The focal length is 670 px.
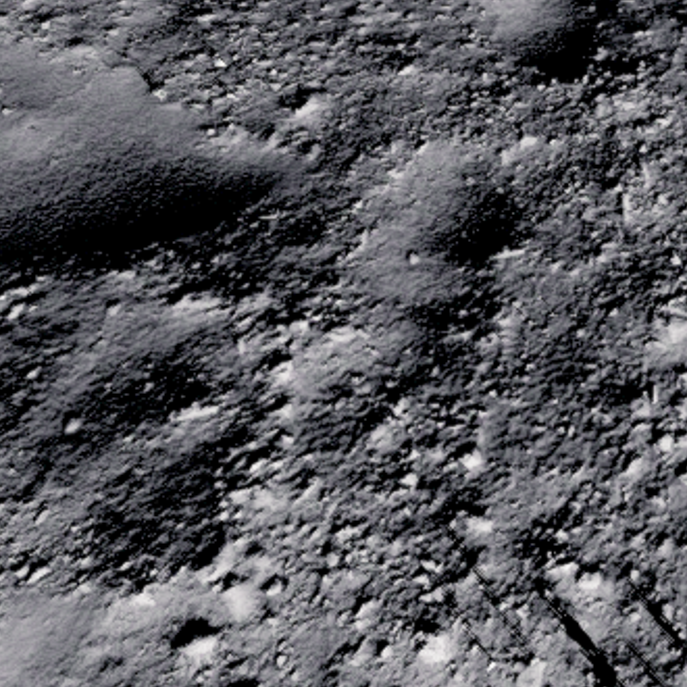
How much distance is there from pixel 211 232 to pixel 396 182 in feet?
2.63

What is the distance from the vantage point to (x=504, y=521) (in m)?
2.18

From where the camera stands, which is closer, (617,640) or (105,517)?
(617,640)

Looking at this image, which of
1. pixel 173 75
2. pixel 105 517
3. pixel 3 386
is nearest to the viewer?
pixel 105 517

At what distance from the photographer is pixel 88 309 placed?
8.33ft

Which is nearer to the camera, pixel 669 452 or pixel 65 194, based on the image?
pixel 669 452

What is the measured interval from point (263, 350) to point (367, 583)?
84 cm

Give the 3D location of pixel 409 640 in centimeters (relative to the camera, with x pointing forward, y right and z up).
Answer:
(204, 20, -82)

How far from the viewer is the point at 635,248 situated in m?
2.65

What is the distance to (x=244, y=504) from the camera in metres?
2.22

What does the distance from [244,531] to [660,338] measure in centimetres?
163

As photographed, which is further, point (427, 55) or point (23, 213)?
point (427, 55)

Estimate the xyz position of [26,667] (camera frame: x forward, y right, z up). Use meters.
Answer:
(2.06, -0.83, -0.83)

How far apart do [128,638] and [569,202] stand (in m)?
2.21

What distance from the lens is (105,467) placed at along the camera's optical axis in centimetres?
229

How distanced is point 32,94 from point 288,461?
6.87 ft

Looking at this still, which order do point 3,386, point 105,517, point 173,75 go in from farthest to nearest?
point 173,75
point 3,386
point 105,517

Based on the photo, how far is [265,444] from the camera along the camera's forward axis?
230 cm

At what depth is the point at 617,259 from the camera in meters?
2.62

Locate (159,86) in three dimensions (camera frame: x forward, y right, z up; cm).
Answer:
(308, -85, 122)

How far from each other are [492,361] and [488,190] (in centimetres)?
82

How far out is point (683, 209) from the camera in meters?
2.75

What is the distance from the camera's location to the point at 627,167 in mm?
2860
